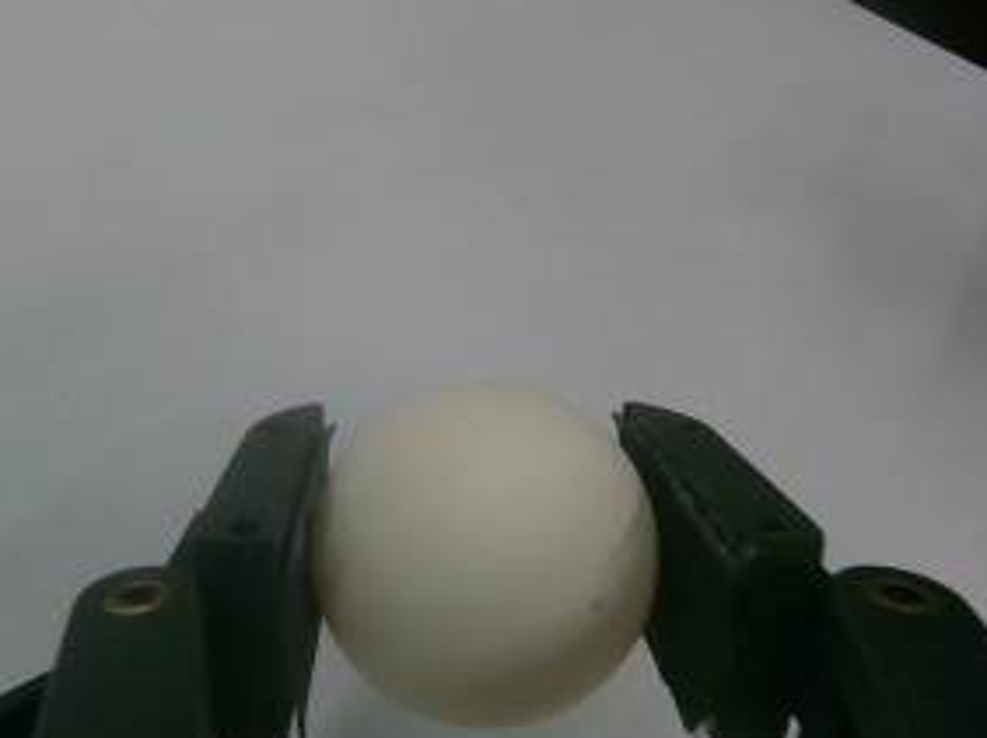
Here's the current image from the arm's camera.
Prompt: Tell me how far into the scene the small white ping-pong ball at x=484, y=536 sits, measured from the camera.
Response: 0.068 m

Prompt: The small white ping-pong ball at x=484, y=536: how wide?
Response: 0.034 m

